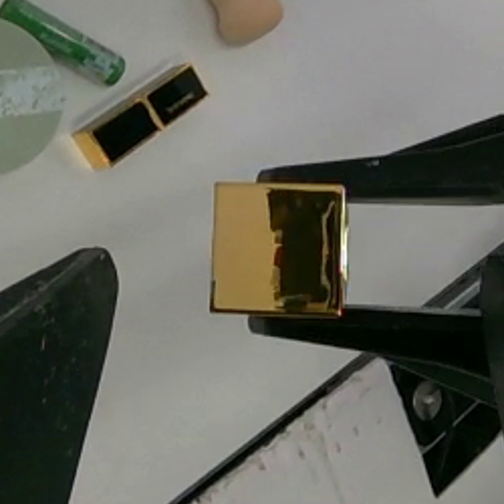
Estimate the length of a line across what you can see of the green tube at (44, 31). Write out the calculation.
Actual span ~ 6.8 cm
Opposite edges: (0, 4), (119, 76)
Apparent span = sqrt((119 - 0)**2 + (76 - 4)**2) = 139 px
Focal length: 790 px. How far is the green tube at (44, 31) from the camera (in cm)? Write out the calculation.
Distance = focal length * actual span / apparent span = 790 * 6.8 / 139 = 38.6 cm
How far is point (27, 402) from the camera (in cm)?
10.8
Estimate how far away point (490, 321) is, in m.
0.143
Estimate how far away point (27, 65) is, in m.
0.379
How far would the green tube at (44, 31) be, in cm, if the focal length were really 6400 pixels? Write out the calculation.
Distance = focal length * actual span / apparent span = 6400 * 6.8 / 139 = 313.1 cm
